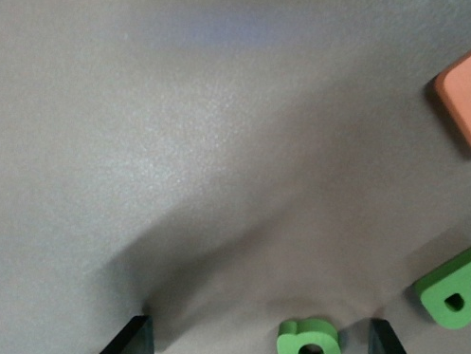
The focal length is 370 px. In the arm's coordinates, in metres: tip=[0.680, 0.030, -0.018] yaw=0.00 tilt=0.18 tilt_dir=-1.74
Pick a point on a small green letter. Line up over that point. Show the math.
Small green letter: at (307, 343)
Where the gripper would land: (261, 336)
Gap right in the picture ≈ 0.020 m
Gap up in the picture ≈ 0.011 m
Picture right, in the arm's axes = (cos(yaw), sin(yaw)) = (cos(0.00), sin(0.00)) = (1.000, 0.000)
Picture up, in the arm's axes = (-sin(yaw), cos(yaw)) = (0.000, 1.000)
Move = gap right × picture right + gap up × picture up = 0.020 × (1.000, 0.000) + 0.011 × (0.000, 1.000) = (0.020, 0.011) m
Target = tip + move = (0.680, 0.030) + (0.020, 0.011) = (0.700, 0.041) m
Distance to move = √(0.020² + 0.011²) = 0.023 m
Lined up before the move (within 0.02 m)? 0.023 ≥ 0.02, so no
